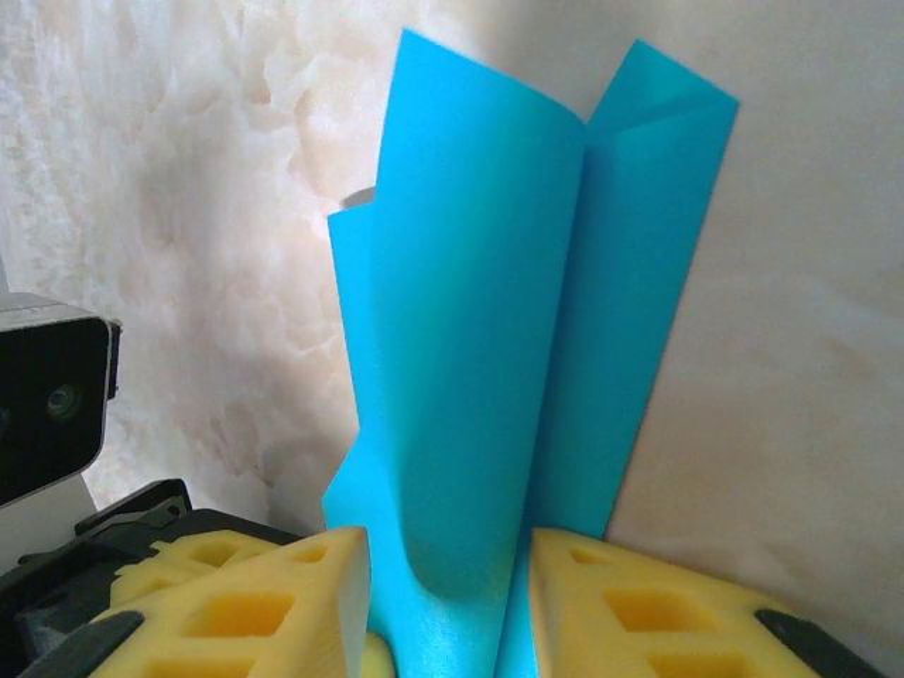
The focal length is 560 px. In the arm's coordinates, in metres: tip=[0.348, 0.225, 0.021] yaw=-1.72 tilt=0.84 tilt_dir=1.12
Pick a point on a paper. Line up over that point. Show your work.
Paper: at (495, 353)
Spot straight below the gripper: (455, 555)
Error right in the image ≈ 0.010 m
Error up in the image ≈ 0.037 m
Image right, in the arm's axes = (cos(yaw), sin(yaw)) = (cos(-1.72), sin(-1.72)) = (-0.149, -0.989)
Image up, in the arm's axes = (-sin(yaw), cos(yaw)) = (0.989, -0.149)
Move = error right × image right + error up × image up = 0.010 × (-0.149, -0.989) + 0.037 × (0.989, -0.149) = (0.035, -0.015) m
Target = tip + move = (0.348, 0.225) + (0.035, -0.015) = (0.383, 0.210) m
Length of the move = √(0.035² + (-0.015)²) = 0.038 m
Lined up to begin with (within 0.02 m)? 0.038 ≥ 0.02, so no
